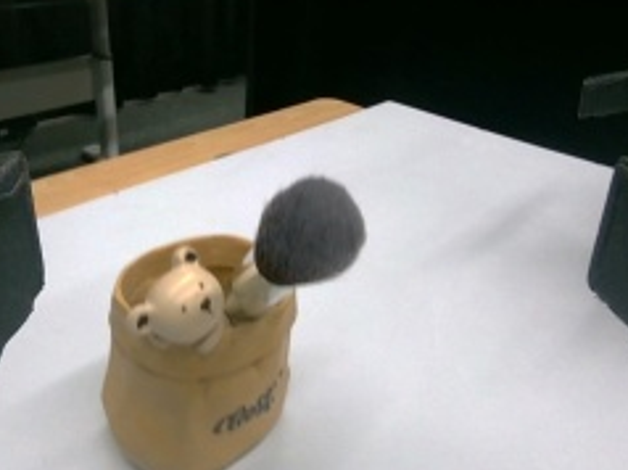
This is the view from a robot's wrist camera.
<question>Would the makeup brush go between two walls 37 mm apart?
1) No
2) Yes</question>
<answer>2</answer>
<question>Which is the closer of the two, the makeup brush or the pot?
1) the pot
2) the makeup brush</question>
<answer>2</answer>
